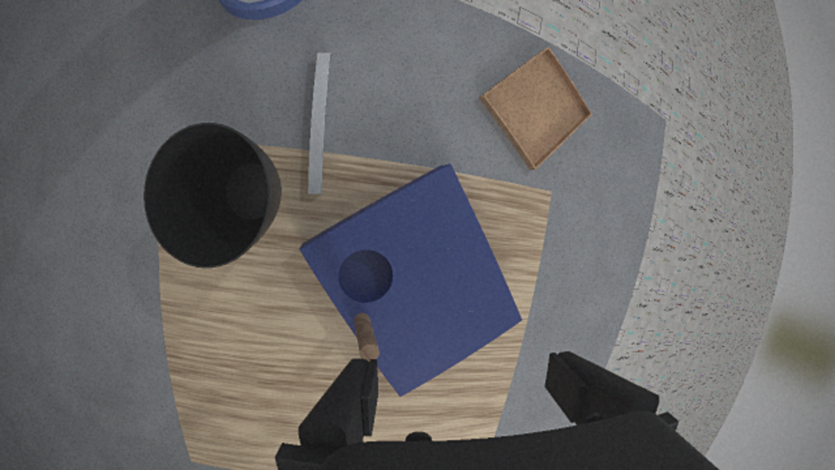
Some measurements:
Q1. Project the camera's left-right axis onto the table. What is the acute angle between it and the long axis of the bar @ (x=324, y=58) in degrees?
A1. 88 degrees.

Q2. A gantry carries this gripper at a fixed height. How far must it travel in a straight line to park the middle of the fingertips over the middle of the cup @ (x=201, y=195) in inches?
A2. 5 in.

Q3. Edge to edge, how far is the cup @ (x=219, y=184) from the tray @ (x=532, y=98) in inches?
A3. 7 in.

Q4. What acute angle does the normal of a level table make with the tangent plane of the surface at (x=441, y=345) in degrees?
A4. 90 degrees.

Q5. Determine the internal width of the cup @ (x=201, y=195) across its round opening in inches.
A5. 3 in.

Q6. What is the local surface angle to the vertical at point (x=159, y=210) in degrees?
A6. 2 degrees.

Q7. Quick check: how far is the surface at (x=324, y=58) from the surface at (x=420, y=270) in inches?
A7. 7 in.

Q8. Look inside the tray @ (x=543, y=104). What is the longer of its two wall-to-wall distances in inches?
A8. 4 in.

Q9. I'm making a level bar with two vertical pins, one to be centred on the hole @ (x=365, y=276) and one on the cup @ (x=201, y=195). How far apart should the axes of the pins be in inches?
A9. 4 in.

